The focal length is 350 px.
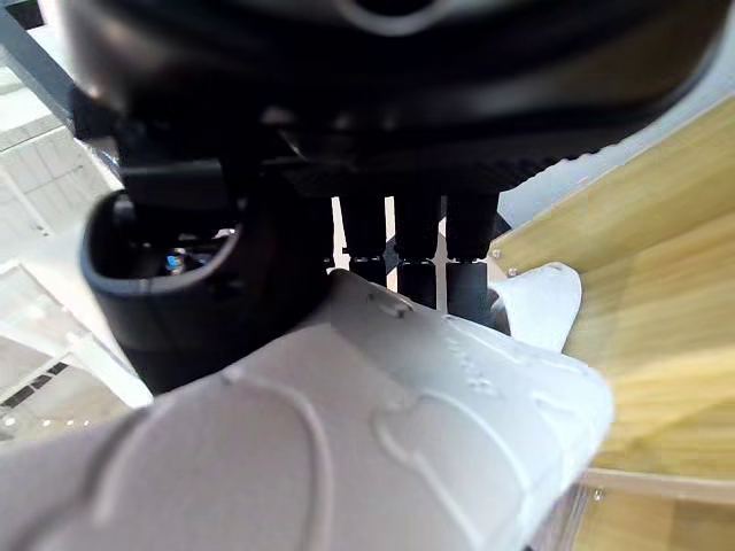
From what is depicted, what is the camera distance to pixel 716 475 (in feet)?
0.457

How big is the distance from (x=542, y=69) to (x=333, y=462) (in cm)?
6.0

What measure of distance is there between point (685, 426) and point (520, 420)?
172 millimetres

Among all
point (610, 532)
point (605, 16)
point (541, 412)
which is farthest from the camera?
point (610, 532)

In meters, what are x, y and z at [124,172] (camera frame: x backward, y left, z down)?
(-0.049, 0.036, -0.015)

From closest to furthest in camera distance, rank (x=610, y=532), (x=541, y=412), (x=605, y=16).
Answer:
1. (x=605, y=16)
2. (x=541, y=412)
3. (x=610, y=532)

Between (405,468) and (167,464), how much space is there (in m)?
0.034

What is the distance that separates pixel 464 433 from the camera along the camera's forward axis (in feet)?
0.182

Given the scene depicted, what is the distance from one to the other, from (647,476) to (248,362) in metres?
0.199

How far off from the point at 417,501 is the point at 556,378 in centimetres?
4.1

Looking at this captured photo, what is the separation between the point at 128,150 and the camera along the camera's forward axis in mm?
48

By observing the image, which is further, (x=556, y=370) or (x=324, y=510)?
(x=556, y=370)

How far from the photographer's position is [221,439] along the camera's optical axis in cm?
5.1

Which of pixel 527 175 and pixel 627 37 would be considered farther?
pixel 527 175

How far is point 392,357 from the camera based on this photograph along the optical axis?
2.54 inches

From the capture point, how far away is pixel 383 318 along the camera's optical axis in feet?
0.235

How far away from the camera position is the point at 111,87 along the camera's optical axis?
0.044 m

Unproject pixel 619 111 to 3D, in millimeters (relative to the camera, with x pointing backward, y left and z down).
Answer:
(-51, -36, -25)

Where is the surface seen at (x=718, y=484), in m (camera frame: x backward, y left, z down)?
(-0.136, -0.141, 0.084)

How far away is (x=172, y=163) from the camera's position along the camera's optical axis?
4.8 centimetres

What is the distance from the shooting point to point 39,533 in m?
0.039

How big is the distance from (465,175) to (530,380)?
0.043 meters

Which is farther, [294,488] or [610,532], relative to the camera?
[610,532]
